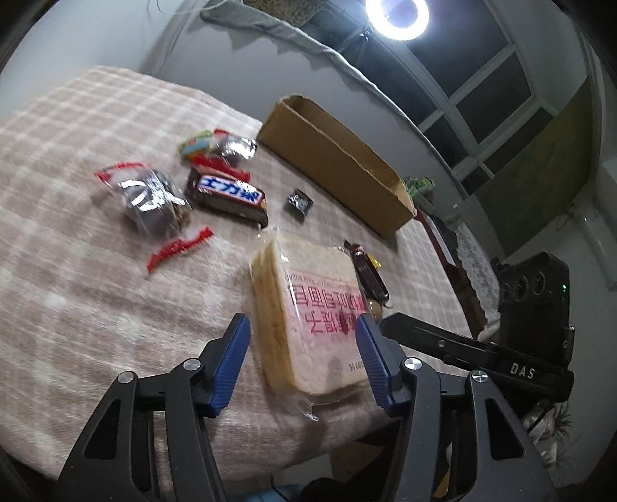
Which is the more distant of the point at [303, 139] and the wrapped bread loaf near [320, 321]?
The point at [303, 139]
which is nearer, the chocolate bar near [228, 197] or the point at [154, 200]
The point at [154, 200]
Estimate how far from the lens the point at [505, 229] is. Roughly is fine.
1343 mm
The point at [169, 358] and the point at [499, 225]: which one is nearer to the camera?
The point at [169, 358]
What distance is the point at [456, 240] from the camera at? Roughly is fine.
1161 mm
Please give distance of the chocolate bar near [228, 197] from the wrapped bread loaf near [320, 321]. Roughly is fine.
117 mm
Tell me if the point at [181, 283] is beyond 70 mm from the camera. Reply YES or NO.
YES
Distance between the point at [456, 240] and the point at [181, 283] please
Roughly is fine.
1400 mm
